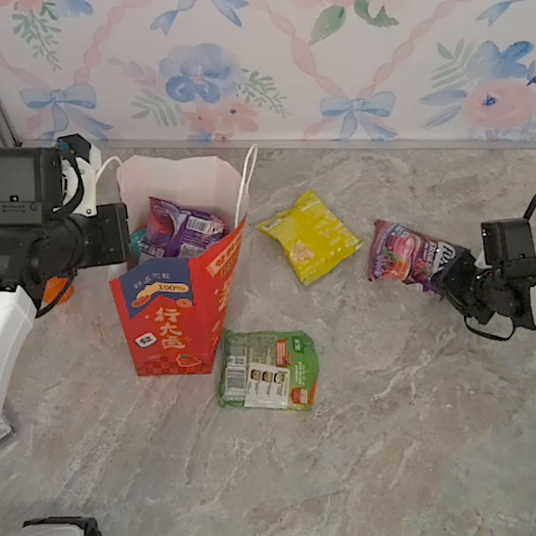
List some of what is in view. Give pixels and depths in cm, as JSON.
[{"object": "red paper gift bag", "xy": [171, 307], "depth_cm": 81.6}, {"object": "purple snack packet back side", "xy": [172, 232], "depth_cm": 86.9}, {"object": "yellow snack packet", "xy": [313, 239], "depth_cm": 106.0}, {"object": "small green snack packet", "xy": [278, 370], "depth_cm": 93.4}]
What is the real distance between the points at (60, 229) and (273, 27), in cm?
60.2
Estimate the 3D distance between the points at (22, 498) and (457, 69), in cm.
97.7
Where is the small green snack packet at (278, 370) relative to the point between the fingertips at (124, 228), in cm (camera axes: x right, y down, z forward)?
19.4, 21.7, 15.0
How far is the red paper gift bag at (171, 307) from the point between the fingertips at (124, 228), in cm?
12.2
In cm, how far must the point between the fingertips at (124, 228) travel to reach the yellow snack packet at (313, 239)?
37.7
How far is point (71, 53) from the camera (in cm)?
111.3
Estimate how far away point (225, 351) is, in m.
0.943
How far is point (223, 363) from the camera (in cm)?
93.4
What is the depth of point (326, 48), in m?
1.105
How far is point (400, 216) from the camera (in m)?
1.127
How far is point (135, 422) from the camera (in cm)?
88.7
